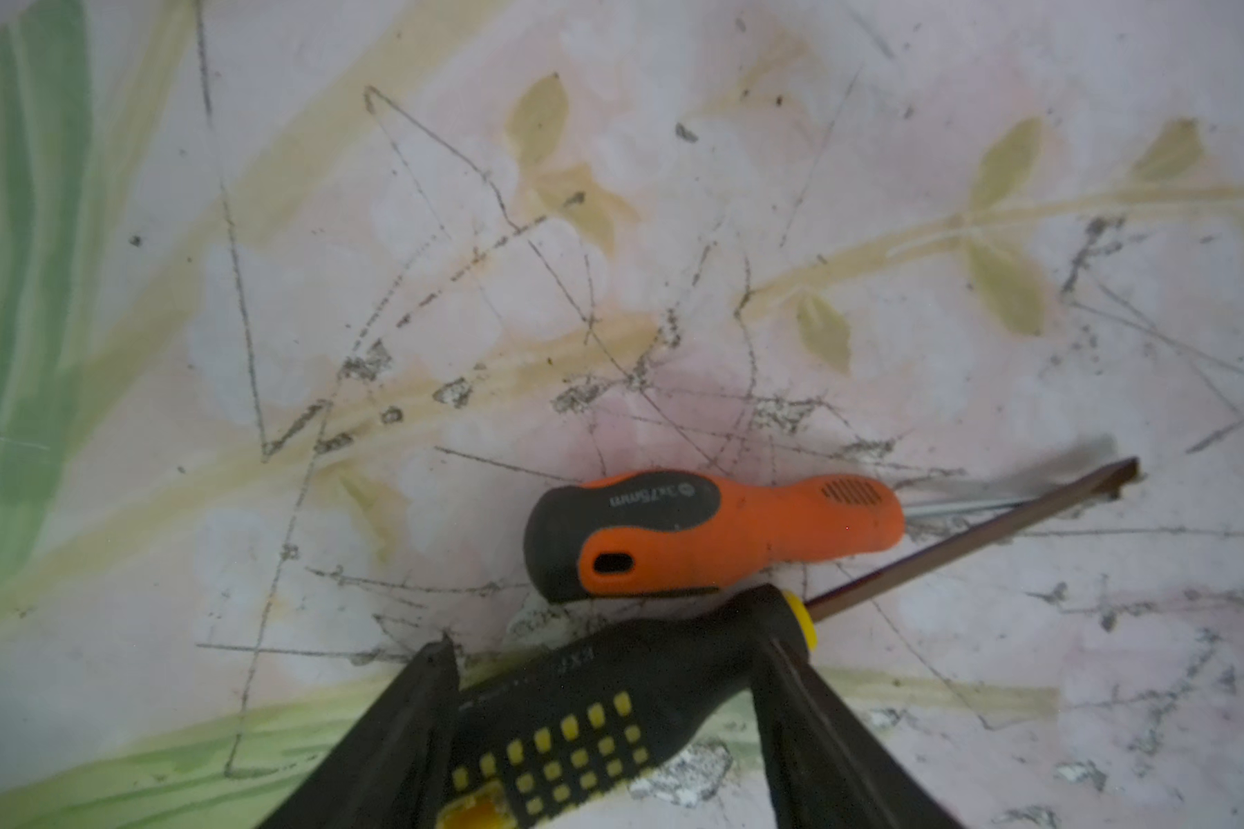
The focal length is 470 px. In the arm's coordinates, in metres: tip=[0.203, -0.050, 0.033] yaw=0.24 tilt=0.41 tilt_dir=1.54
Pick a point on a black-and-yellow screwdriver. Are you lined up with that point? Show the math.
Black-and-yellow screwdriver: at (596, 718)
Where the gripper would land: (605, 666)
Error right in the image ~ -0.003 m
Error up in the image ~ -0.007 m
Image right, in the arm's axes = (cos(yaw), sin(yaw)) = (cos(0.24), sin(0.24)) = (0.971, 0.238)
Image up, in the arm's axes = (-sin(yaw), cos(yaw)) = (-0.238, 0.971)
Move = error right * image right + error up * image up = -0.003 * (0.971, 0.238) + (-0.007) * (-0.238, 0.971) = (-0.001, -0.008) m
Target = tip + move = (0.203, -0.050) + (-0.001, -0.008) = (0.202, -0.058) m
Distance to move = sqrt((-0.001)**2 + (-0.008)**2) = 0.008 m
Lined up (within 0.02 m)? 0.008 < 0.02, so yes
